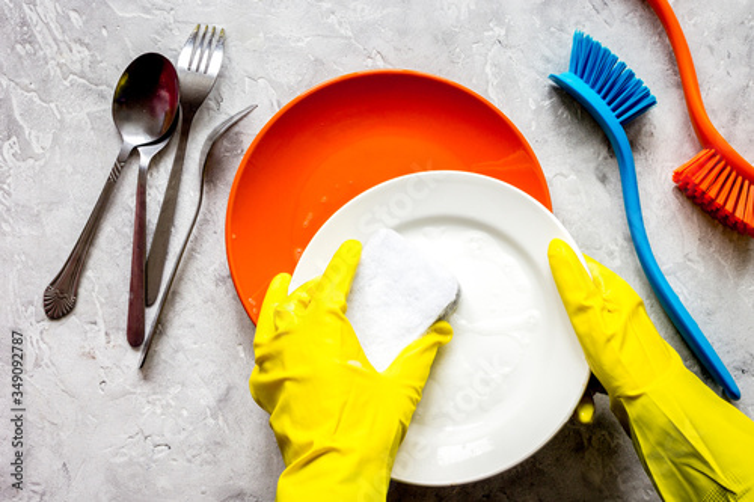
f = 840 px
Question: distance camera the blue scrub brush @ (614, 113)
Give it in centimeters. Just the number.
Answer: 60.1

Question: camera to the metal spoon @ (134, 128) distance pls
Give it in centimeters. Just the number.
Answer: 61.0

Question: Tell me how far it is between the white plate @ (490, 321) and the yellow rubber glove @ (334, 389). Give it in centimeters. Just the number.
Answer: 11.0

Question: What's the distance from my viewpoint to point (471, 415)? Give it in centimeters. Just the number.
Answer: 54.2

